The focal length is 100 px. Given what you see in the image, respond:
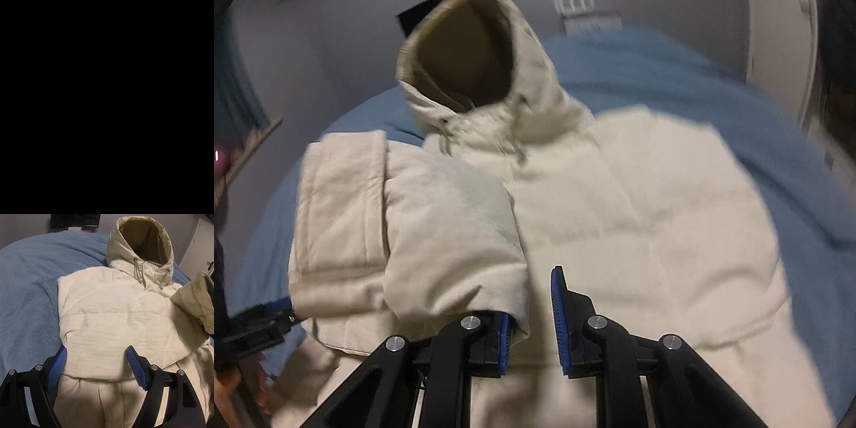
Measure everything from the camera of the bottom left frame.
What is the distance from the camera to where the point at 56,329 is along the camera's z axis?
6.84 inches

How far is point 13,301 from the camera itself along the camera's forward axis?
0.17 meters

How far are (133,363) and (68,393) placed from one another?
87 millimetres

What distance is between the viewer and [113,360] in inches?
4.62

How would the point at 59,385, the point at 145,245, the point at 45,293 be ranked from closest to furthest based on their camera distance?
the point at 59,385
the point at 45,293
the point at 145,245

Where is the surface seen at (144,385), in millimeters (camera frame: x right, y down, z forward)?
(31, 50, 63)

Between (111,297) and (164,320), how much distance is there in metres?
0.11

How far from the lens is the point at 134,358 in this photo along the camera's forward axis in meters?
0.09

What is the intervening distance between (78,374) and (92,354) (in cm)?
3.0

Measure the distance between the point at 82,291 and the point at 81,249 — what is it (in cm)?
32.6

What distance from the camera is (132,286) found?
0.881ft

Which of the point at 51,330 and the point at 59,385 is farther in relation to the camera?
the point at 51,330

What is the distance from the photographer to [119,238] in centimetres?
24.0

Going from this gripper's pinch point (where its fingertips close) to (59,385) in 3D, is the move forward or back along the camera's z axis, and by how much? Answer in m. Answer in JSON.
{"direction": "back", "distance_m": 0.030}

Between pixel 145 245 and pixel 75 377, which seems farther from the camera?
pixel 145 245

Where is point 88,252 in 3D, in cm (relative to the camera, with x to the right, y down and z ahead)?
(-7.2, -30.1, 36.0)

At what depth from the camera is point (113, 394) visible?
0.11 m

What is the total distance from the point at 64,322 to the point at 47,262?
0.30 m

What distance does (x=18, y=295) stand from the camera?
18.4 centimetres

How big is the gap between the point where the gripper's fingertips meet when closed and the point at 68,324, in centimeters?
5.3

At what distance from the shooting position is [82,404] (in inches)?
3.56

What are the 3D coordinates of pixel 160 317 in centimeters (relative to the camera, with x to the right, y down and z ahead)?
(9.5, -0.6, 16.2)

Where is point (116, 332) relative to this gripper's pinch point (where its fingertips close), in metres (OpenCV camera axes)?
(0.025, -0.020, 0.006)

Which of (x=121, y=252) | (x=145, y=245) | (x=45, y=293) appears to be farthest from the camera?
(x=145, y=245)

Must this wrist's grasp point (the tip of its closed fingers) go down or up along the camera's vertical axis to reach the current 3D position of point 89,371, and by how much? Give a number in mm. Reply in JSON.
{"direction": "down", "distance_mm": 23}

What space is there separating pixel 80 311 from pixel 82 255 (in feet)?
1.07

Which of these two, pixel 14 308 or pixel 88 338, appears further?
pixel 14 308
